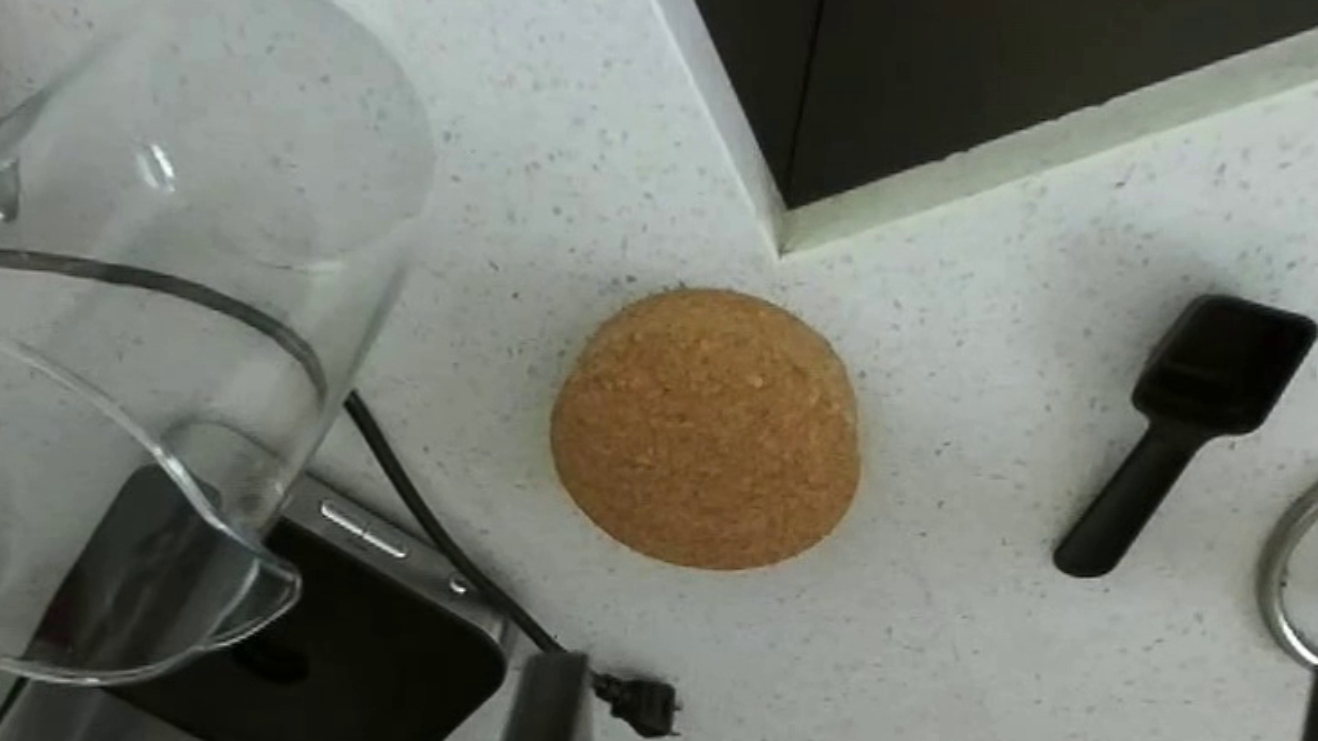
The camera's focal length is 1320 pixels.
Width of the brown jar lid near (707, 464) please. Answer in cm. 10.9 centimeters
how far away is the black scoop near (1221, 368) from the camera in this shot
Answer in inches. 17.8 inches
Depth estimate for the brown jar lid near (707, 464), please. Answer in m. 0.477 meters
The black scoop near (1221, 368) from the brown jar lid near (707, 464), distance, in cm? 17.9 centimeters
